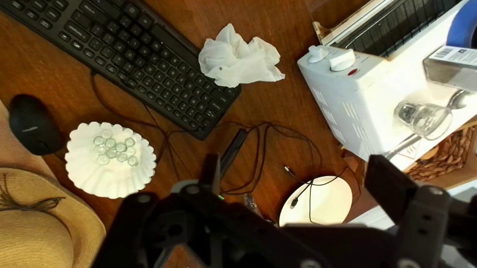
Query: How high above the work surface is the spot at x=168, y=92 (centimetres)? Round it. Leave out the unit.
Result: 2
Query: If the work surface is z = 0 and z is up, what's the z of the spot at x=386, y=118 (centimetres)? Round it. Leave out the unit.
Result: 20
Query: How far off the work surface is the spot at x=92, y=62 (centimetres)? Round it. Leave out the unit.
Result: 2
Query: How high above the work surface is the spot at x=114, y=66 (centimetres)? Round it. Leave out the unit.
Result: 2
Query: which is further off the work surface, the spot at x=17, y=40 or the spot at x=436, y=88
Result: spot at x=436, y=88
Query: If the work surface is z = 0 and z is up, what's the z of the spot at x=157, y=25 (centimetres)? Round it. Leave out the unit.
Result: 2
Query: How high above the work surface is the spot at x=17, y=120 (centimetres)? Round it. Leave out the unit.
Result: 3
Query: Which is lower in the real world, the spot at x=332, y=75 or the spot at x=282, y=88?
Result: spot at x=282, y=88
